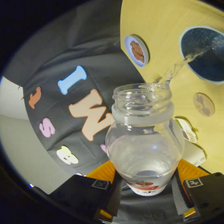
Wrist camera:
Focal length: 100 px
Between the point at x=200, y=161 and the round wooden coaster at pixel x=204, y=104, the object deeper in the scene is the point at x=200, y=161.
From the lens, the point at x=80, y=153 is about 0.848 metres away.
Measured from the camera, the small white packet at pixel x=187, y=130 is 0.335 metres away.
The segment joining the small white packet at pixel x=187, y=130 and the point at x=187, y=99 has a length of 0.165 metres.
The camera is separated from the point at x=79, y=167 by 0.881 metres.
